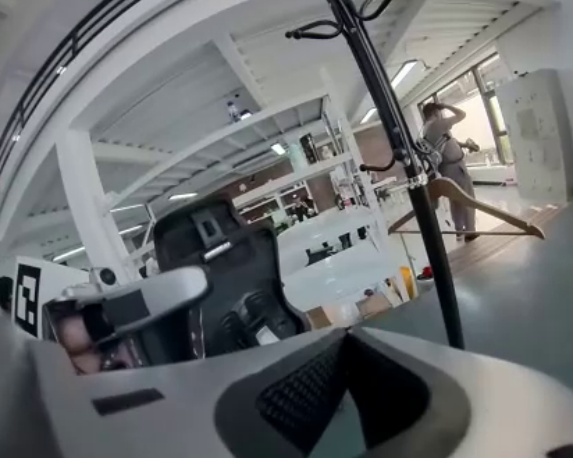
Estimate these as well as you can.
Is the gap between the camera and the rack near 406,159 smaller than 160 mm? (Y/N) N.
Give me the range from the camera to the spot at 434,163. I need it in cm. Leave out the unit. 188.5
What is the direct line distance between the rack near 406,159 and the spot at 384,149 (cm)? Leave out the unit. 575.6
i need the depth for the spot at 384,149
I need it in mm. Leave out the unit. 5181
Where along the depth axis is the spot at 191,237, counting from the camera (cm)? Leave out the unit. 68.1
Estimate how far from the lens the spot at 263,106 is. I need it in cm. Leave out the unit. 315.5
